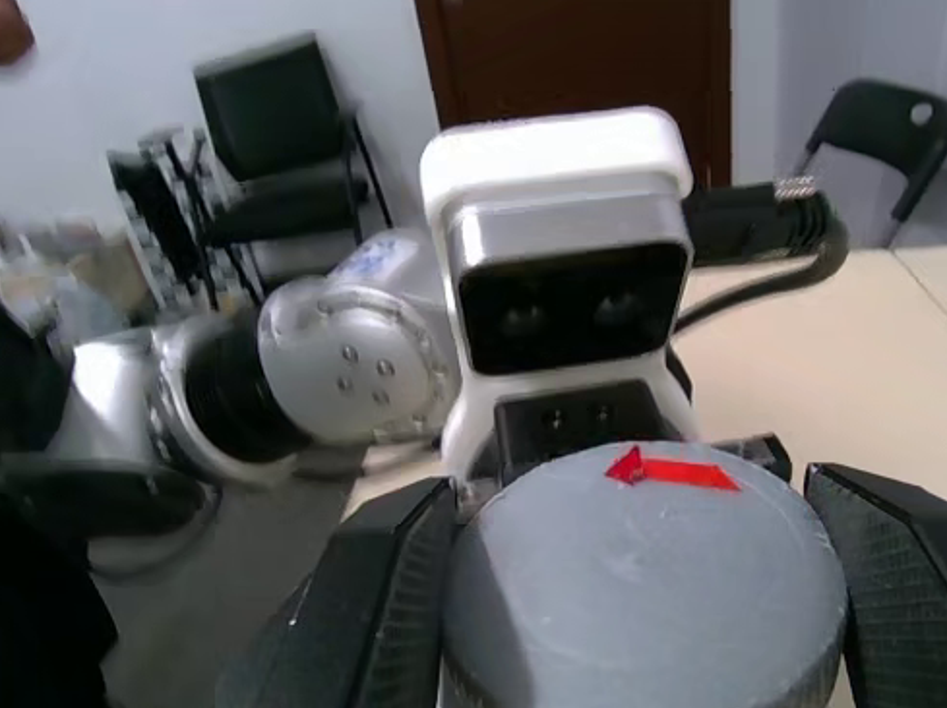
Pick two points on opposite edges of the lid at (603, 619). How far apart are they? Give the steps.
Actual size ~ 4.3 cm
Edge pixels: (446, 619), (843, 619)
Apparent size = 843 - 446 = 397 px
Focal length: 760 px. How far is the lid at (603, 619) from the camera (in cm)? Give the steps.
Distance from the camera = focal length * actual size / apparent size = 760 * 4.3 / 397 = 8.2 cm
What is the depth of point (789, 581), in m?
0.082
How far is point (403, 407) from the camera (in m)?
0.249
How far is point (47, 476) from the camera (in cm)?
26.7
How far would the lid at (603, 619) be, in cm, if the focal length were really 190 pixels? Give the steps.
Distance from the camera = focal length * actual size / apparent size = 190 * 4.3 / 397 = 2.1 cm
